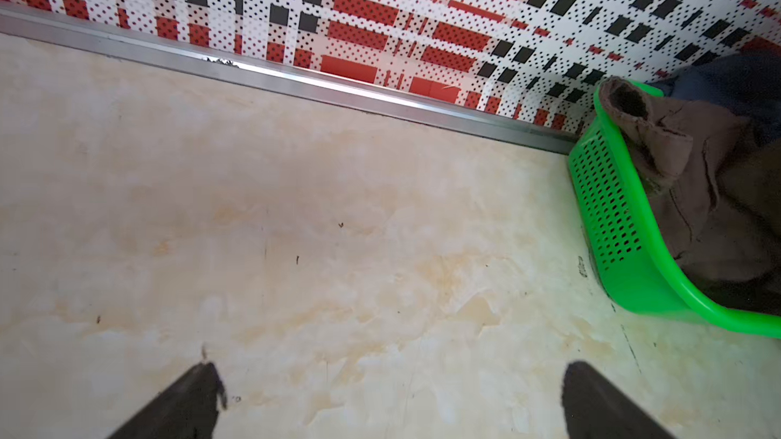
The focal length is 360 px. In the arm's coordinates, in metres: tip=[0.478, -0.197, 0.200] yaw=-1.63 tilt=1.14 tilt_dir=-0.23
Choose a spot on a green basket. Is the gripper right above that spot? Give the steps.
Green basket: at (615, 217)
Where the gripper would land: (294, 433)
Error right in the picture: about 0.283 m
Error up in the picture: about 0.169 m
Picture right, in the arm's axes = (cos(yaw), sin(yaw)) = (cos(-1.63), sin(-1.63)) = (-0.059, -0.998)
Picture up, in the arm's axes = (-sin(yaw), cos(yaw)) = (0.998, -0.059)
Move = error right * picture right + error up * picture up = 0.283 * (-0.059, -0.998) + 0.169 * (0.998, -0.059) = (0.152, -0.292) m
Target = tip + move = (0.478, -0.197) + (0.152, -0.292) = (0.630, -0.489) m
Length of the move = sqrt(0.152^2 + (-0.292)^2) = 0.329 m
Lined up (within 0.02 m)? 0.329 >= 0.02, so no
